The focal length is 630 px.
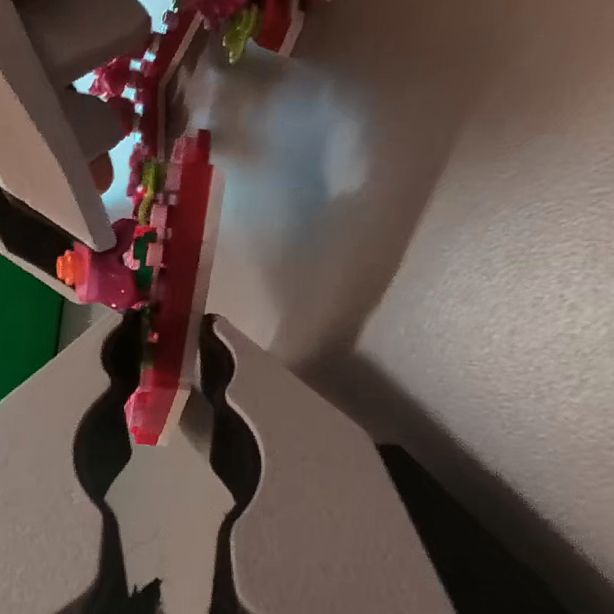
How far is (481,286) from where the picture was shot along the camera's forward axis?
10.8 cm

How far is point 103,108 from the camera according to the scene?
0.196 meters

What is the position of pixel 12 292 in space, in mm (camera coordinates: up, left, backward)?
(8, 179, -355)

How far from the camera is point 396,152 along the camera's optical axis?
13.1 cm

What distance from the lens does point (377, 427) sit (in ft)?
0.394

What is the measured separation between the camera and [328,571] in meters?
0.074

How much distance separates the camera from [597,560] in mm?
84

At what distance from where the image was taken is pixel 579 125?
0.327ft

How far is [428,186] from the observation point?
0.122m

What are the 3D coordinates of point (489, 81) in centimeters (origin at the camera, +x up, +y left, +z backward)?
(3.4, -2.6, -11.5)

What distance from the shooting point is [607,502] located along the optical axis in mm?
85
